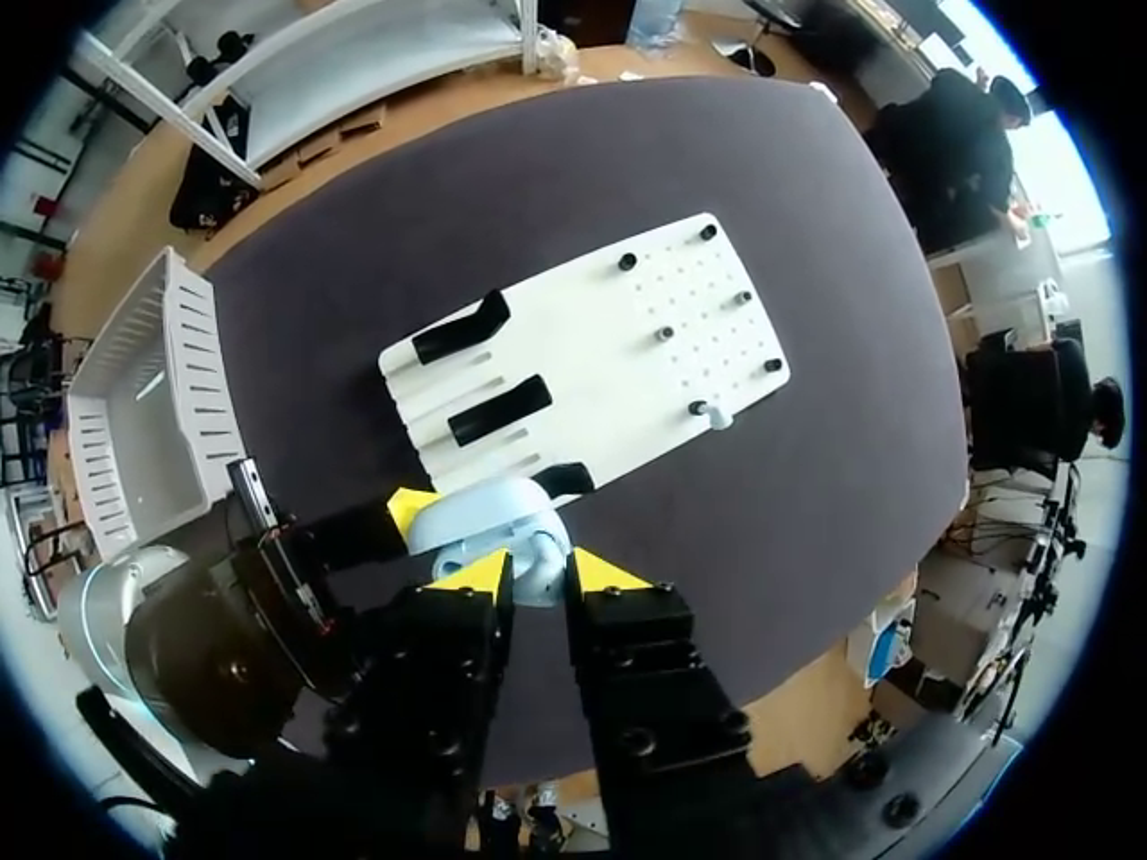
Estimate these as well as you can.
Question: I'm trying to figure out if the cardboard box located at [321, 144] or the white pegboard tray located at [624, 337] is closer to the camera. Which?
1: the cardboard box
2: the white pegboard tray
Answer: 2: the white pegboard tray

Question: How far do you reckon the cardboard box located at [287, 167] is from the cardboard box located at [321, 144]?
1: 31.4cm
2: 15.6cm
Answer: 2: 15.6cm

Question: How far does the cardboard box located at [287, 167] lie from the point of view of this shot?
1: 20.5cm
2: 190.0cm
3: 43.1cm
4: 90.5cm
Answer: 4: 90.5cm

